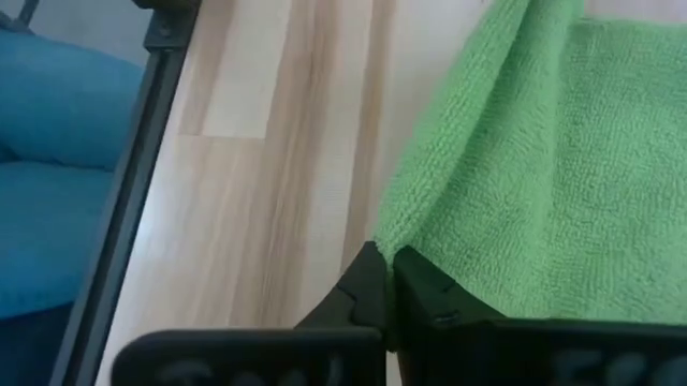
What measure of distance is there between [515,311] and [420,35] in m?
0.129

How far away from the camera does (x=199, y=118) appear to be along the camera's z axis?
6.89 inches

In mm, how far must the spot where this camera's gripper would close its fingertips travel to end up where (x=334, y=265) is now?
39

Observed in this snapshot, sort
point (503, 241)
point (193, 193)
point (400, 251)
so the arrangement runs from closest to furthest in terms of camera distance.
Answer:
point (400, 251) → point (503, 241) → point (193, 193)

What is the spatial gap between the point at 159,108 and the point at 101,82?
0.847ft

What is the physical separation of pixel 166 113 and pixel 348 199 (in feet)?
0.349

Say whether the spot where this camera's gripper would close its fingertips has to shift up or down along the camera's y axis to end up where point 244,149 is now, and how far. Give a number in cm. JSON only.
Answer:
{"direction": "up", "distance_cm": 4.0}

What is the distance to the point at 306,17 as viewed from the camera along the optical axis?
0.598 ft

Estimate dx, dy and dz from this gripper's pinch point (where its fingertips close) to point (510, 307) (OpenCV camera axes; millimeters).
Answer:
(52, 24, 21)

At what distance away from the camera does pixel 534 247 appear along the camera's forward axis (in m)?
0.136

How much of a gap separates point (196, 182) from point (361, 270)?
11.2cm

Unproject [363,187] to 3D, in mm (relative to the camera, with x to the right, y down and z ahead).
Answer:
(9, -3, 152)

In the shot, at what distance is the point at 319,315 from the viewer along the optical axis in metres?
0.062

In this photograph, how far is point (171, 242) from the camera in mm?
158

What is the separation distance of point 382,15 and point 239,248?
13.3 centimetres

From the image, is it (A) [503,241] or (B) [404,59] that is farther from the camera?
(B) [404,59]

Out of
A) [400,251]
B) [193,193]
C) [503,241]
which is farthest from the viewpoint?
[193,193]

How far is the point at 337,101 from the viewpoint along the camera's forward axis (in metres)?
0.165

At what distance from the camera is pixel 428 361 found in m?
0.064

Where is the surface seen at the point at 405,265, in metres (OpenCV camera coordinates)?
(0.015, 0.017, 0.086)

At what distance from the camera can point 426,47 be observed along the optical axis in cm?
16.6

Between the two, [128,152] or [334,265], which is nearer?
[334,265]

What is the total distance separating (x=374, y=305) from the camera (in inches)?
2.62

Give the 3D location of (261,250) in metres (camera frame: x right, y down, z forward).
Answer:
(-0.035, 0.024, 0.151)

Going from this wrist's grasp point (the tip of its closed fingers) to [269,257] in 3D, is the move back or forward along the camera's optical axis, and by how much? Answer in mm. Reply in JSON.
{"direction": "forward", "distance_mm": 40}

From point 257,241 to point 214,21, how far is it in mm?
126
